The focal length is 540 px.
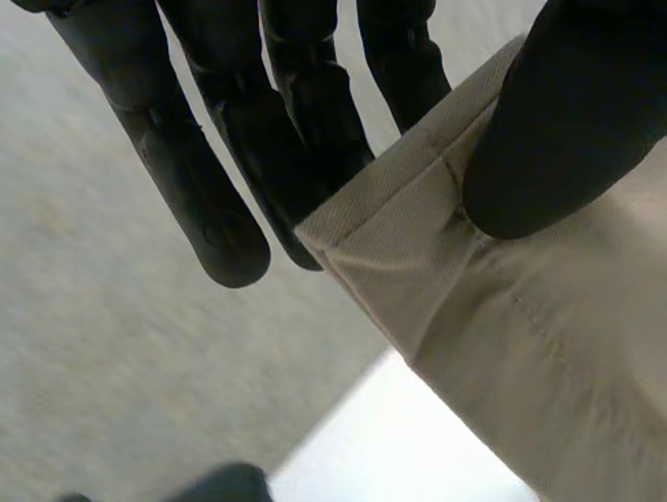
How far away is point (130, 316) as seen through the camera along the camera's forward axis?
2.096ft

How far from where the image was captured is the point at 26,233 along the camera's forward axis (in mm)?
611

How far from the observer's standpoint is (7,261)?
60.6 centimetres

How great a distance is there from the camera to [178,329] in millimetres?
653

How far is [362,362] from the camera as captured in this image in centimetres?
71.5

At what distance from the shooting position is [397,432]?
1.770ft

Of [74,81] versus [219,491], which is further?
[74,81]

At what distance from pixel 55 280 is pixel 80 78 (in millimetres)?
226

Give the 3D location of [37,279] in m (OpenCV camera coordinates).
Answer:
(-0.325, 0.032, 0.613)

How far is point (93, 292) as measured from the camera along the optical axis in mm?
628

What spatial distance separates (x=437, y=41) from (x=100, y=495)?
716 mm

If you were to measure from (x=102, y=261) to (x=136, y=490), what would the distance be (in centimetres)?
27.3

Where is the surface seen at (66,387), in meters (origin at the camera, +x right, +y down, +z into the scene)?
(-0.301, 0.155, 0.621)

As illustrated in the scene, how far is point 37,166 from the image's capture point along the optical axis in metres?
0.61

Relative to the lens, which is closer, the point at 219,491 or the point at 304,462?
the point at 219,491

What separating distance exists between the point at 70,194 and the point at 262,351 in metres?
0.28
